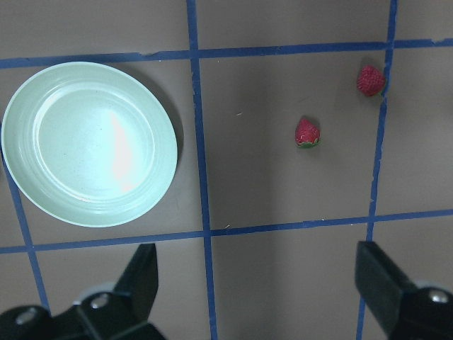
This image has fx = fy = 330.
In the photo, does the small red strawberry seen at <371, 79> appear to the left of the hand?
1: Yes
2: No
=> 2
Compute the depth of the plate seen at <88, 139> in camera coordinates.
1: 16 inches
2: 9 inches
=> 1
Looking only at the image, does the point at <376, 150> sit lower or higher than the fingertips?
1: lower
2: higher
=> 2
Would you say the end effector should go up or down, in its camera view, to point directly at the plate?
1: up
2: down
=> 1
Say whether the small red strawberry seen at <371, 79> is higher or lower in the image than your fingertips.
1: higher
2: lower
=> 1
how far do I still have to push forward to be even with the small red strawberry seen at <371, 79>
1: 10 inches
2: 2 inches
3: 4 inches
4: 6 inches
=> 1
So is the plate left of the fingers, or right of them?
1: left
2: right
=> 1
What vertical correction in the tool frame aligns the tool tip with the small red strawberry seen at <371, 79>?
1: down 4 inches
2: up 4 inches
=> 2
